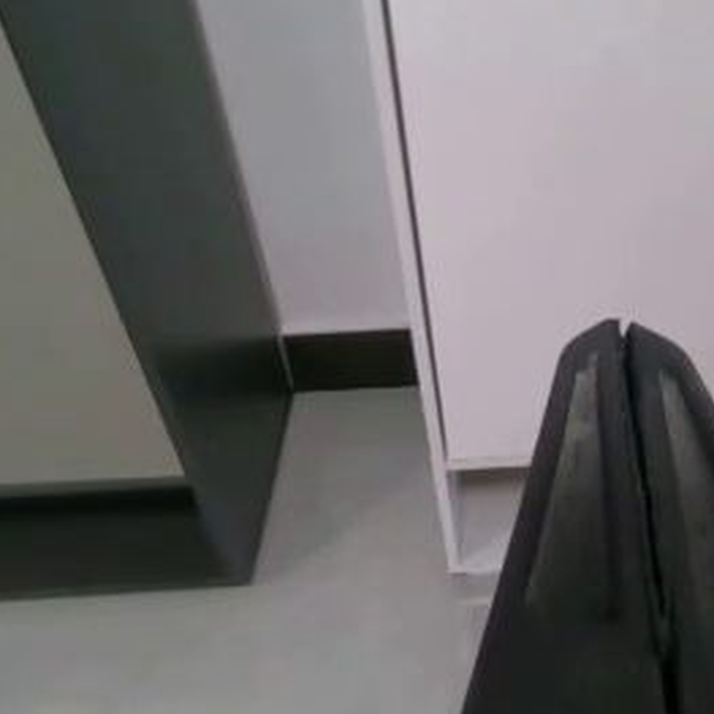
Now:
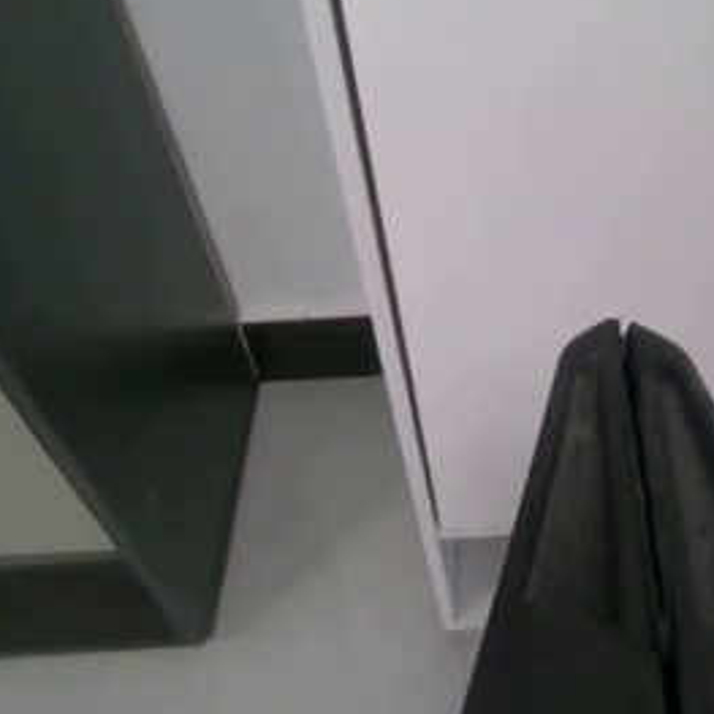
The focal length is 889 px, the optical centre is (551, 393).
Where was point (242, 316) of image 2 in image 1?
[284, 329]
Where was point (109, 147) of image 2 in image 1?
[197, 168]
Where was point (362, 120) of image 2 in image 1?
[399, 98]
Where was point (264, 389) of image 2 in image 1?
[297, 399]
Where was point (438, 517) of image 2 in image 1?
[447, 452]
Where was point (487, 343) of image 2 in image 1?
[486, 281]
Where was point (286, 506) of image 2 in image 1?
[317, 486]
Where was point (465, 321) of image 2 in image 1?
[469, 261]
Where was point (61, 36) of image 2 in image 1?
[170, 80]
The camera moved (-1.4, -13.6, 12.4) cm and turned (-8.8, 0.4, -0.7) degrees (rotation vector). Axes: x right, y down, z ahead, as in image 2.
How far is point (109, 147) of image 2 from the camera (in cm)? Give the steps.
Same point in image 1: (197, 168)
Lens distortion: small
Corrected for the turn = (197, 168) rotated by (8.8, -0.4, 0.7) degrees = (174, 10)
Shift in y = 10 − 147 = -137 px
Pixels from centre = 10 − 393 = -383 px
Depth = (focal length × move down − pixels from centre × move ahead) / shift = (889 × (-13.6) − (-383) × 12.4) / (-137) = (-12090.4 − (-4749.2)) / (-137) = -7341.2 / (-137) = 53.6 cm
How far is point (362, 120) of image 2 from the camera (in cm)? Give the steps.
Same point in image 1: (399, 98)
Lens distortion: small
Corrected for the turn = (399, 98) rotated by (8.8, -0.4, 0.7) degrees = (387, -66)
Shift in y = -66 − 120 = -186 px
Pixels from centre = -66 − 393 = -459 px
Depth = (focal length × move down − pixels from centre × move ahead) / shift = (889 × (-13.6) − (-459) × 12.4) / (-186) = (-12090.4 − (-5691.6)) / (-186) = -6398.8 / (-186) = 34.4 cm
